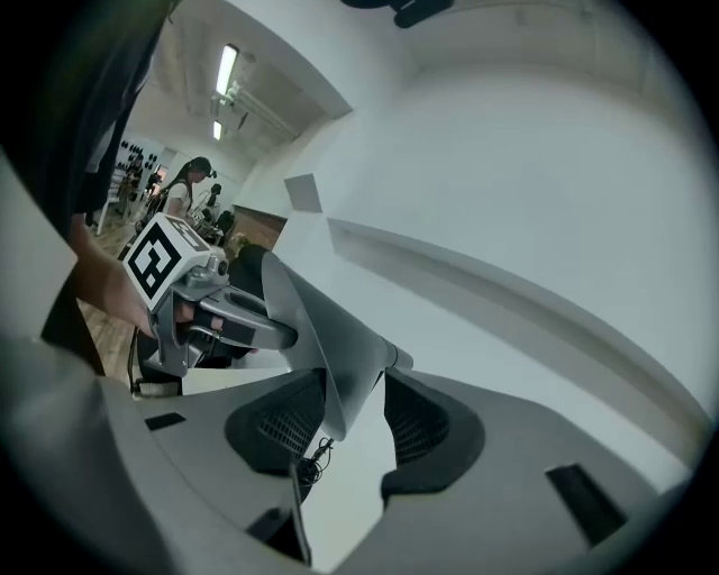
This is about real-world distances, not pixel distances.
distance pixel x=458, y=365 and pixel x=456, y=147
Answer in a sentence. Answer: The actual distance between pixel x=458, y=365 and pixel x=456, y=147 is close to 81.4 centimeters.
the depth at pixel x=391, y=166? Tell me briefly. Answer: The picture puts pixel x=391, y=166 at a depth of 67.8 centimeters.
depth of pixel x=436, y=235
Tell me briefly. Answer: The z-distance from the camera to pixel x=436, y=235 is 48.9 centimeters.
